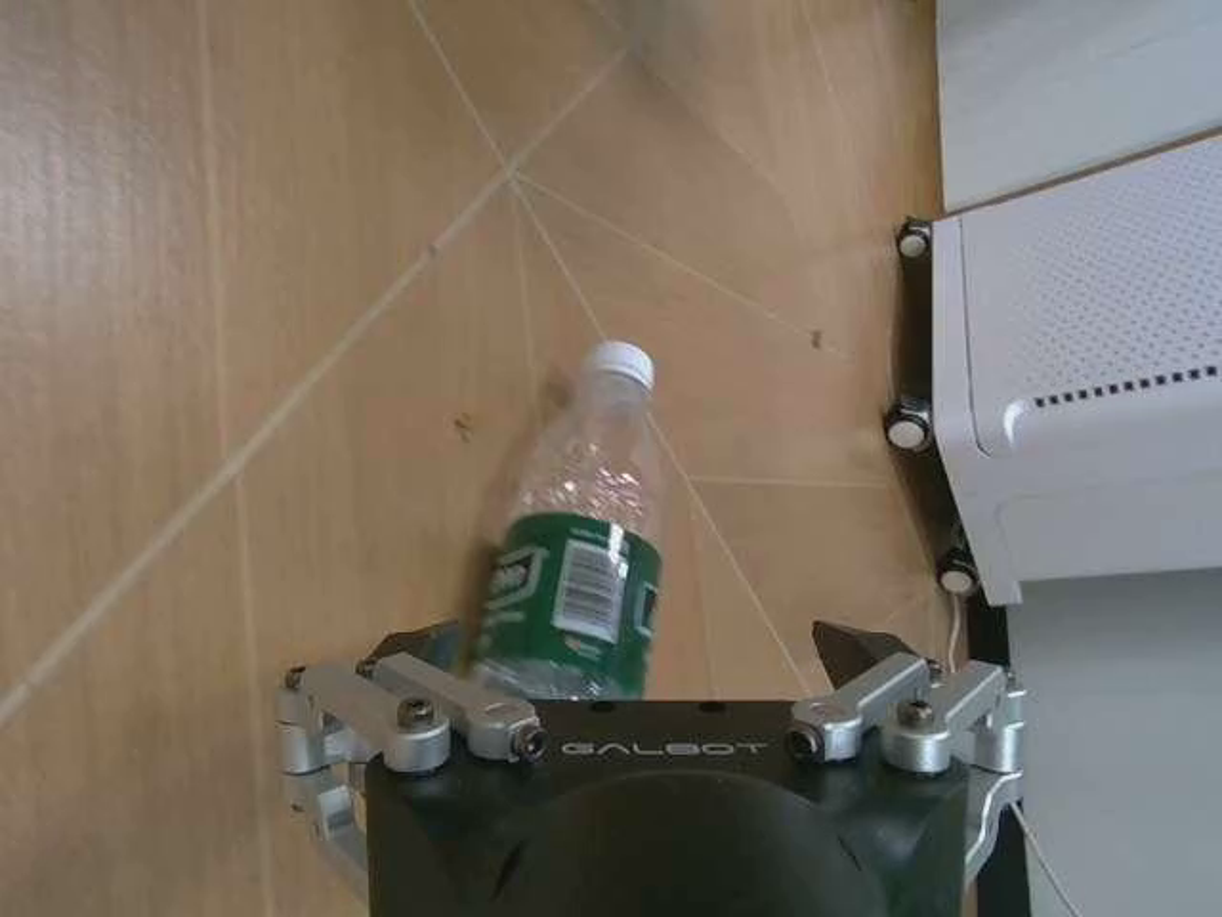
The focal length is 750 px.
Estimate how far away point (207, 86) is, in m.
0.222
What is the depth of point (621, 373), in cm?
31.9
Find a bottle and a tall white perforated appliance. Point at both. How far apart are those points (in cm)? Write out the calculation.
Bottle: pixel (569, 606), depth: about 24.9 cm
Tall white perforated appliance: pixel (1079, 287), depth: about 93.2 cm
Gap across the image: about 66.7 cm
Depth gap = 93.2 - 24.9 = 68.3 cm
Straight-line distance = sqrt(gap across the image^2 + depth gap^2) = sqrt(66.7^2 + 68.3^2) = 95.5 cm
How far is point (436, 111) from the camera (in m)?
0.309
